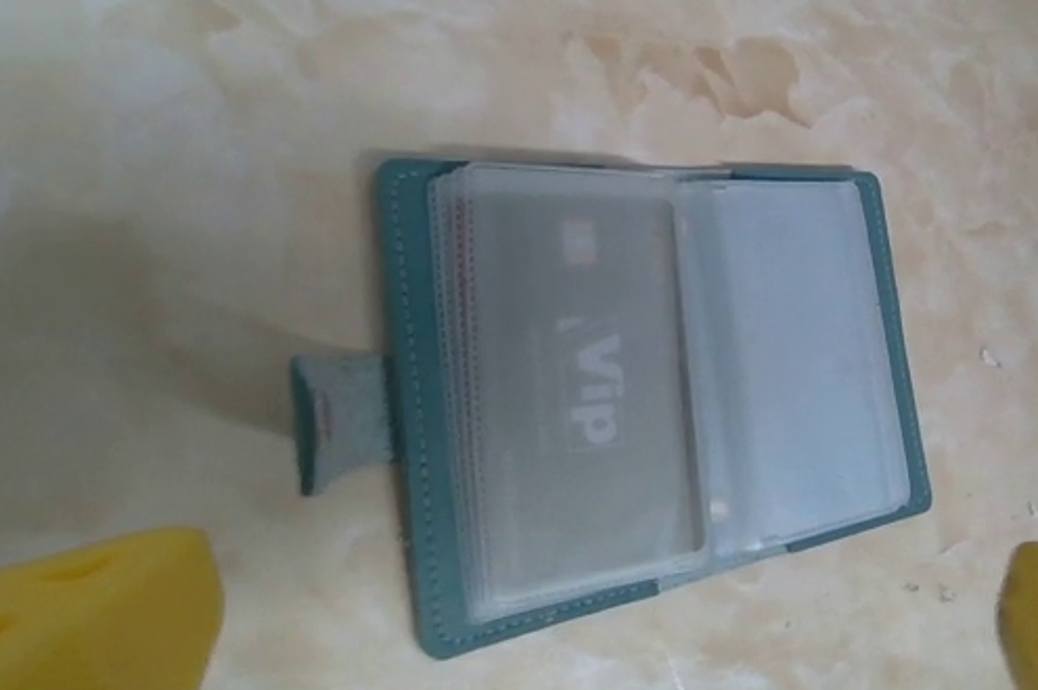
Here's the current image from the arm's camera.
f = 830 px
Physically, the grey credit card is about 0.092 m in length.
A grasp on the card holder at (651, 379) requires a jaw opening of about 0.098 m.
